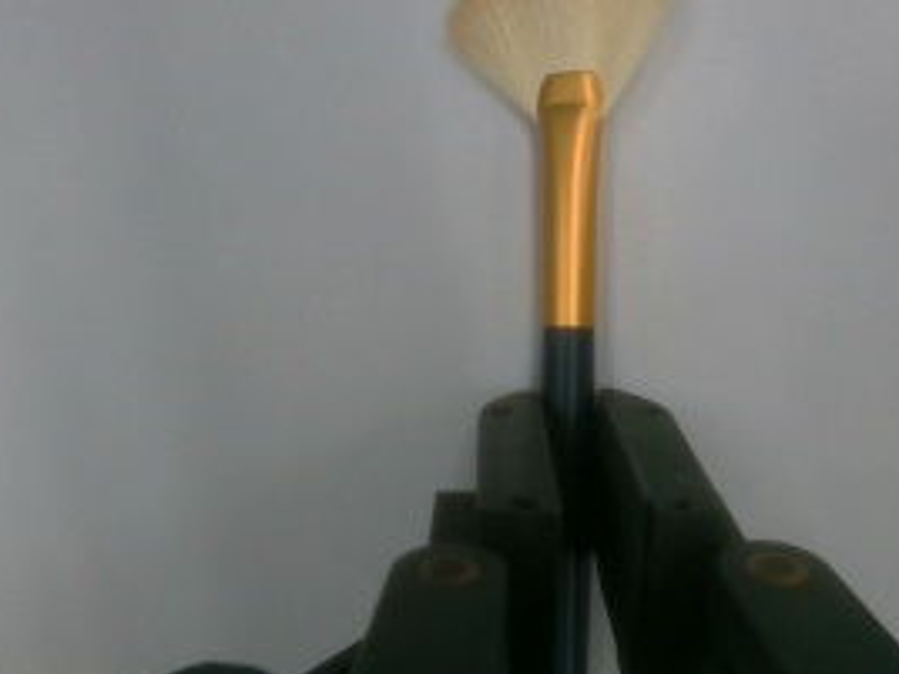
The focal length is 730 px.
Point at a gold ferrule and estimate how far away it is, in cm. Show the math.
Position in the image: (571, 95)
Edges: (570, 75), (570, 326)
Apparent size = 326 - 75 = 251 px
Actual size ≈ 3.4 cm
Distance = focal length · actual size / apparent size = 730 · 3.4 / 251 = 9.9 cm
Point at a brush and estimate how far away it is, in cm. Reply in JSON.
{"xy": [555, 51], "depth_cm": 10.3}
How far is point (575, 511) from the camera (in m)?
0.092
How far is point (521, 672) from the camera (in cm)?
7.3
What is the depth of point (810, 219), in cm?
11.0
